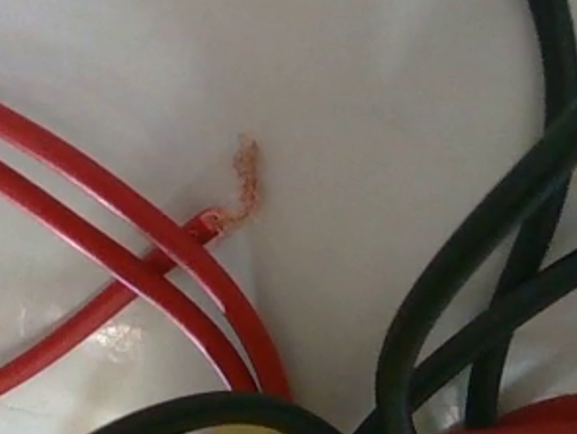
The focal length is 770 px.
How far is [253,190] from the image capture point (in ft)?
0.281

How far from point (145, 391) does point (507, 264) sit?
4.7cm

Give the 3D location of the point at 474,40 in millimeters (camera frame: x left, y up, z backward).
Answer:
(-18, 17, -77)

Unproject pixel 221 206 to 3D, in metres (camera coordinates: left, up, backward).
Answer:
(0.008, 0.001, -0.087)

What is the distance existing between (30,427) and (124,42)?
2.18 inches

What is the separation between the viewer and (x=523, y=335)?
8.9cm

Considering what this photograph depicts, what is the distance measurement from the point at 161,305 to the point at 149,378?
1.4cm

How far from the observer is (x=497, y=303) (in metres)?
0.084

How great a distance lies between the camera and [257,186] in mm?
86

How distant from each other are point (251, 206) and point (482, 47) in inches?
1.15

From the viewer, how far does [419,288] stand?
8.0 cm

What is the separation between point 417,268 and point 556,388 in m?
0.021

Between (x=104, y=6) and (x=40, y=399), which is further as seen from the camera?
(x=40, y=399)

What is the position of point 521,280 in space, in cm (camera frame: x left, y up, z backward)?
(-2.4, -0.7, -8.5)

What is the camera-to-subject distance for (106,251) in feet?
0.285

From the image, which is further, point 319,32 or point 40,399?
point 40,399

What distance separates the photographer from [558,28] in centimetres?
7.5

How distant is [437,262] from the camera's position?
0.078 metres

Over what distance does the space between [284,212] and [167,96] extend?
1.8 centimetres

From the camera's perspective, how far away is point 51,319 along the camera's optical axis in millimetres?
95
